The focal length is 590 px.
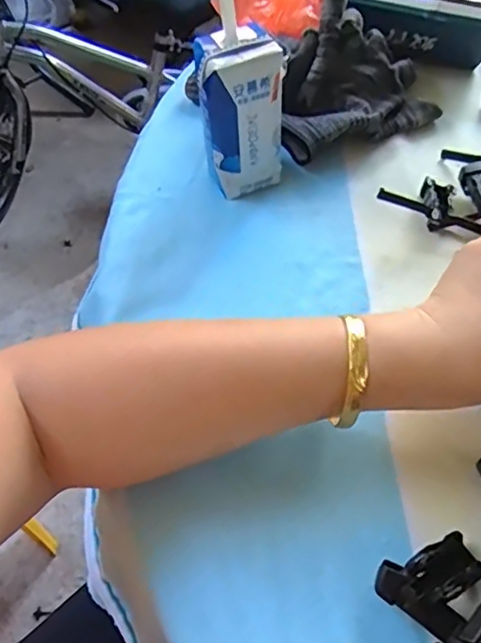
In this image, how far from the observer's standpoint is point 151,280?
383 mm

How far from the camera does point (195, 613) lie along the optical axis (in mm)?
256

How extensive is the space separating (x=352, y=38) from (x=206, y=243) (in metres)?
0.20

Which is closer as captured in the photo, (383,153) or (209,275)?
(209,275)

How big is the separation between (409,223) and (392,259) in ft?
0.11

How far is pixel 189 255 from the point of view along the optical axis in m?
0.39

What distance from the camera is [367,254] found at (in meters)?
0.39

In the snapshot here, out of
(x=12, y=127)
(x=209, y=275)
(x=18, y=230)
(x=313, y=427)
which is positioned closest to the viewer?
(x=313, y=427)

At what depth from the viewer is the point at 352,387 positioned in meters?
0.26

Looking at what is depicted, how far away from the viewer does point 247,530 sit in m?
0.28

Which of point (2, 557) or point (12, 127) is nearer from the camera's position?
point (2, 557)

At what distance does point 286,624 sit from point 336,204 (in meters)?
0.28

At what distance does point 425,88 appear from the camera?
0.51m

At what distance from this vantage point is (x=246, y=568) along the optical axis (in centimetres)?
27.1

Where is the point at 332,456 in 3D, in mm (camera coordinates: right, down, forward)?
(47, 70, 304)

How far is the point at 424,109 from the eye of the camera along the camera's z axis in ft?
1.54

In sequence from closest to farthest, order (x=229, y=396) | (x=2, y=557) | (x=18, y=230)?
(x=229, y=396) < (x=2, y=557) < (x=18, y=230)

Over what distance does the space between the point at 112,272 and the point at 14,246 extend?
142.2 centimetres

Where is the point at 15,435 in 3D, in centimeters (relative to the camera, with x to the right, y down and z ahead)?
(-10.0, 5.1, 25.8)

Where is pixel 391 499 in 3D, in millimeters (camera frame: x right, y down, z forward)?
(74, 88, 290)

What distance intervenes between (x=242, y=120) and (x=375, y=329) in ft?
0.58

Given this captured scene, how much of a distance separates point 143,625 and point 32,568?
83.5cm

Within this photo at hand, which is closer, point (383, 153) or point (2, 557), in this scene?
point (383, 153)
